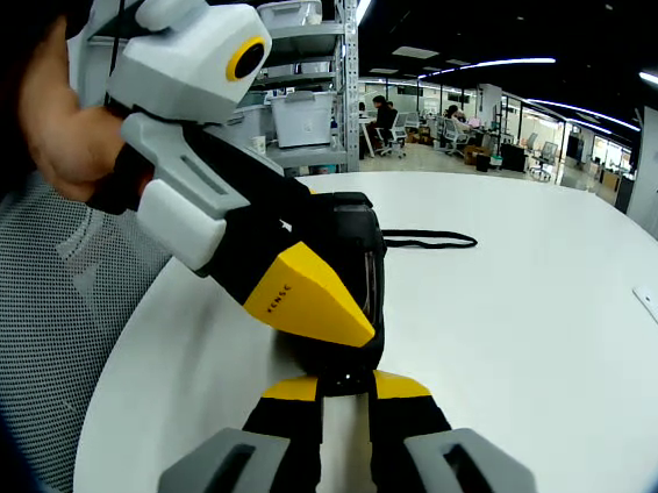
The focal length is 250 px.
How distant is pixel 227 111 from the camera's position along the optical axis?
0.118 metres

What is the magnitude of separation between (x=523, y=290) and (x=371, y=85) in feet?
21.078

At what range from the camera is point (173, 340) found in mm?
150

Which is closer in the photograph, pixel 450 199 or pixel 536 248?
pixel 536 248

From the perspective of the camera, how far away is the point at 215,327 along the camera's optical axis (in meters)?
0.162

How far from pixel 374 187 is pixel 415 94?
6281 mm

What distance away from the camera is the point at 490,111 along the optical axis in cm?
427.0

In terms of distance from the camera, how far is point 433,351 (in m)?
0.132

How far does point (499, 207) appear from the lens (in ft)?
1.054

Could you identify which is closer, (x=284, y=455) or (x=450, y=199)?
(x=284, y=455)

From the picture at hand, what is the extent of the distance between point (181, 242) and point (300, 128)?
3.533 ft

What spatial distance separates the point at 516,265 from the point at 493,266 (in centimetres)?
3.0

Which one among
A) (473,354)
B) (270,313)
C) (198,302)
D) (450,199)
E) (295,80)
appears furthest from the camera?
(295,80)

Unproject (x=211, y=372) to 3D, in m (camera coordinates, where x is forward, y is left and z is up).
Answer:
(0.128, 0.076, -0.078)

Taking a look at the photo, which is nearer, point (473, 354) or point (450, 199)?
point (473, 354)

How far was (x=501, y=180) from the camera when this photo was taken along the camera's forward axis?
460mm

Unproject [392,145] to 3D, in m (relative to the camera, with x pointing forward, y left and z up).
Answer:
(4.018, -1.096, 1.799)

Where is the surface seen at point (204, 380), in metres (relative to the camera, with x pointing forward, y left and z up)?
(0.122, 0.080, -0.082)

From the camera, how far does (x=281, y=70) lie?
161.6 centimetres

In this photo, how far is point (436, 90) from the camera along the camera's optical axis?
4.828 meters

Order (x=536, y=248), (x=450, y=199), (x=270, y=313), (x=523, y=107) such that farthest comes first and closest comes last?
(x=523, y=107)
(x=450, y=199)
(x=536, y=248)
(x=270, y=313)

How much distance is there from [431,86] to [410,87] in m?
0.544

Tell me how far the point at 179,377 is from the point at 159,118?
0.487 ft
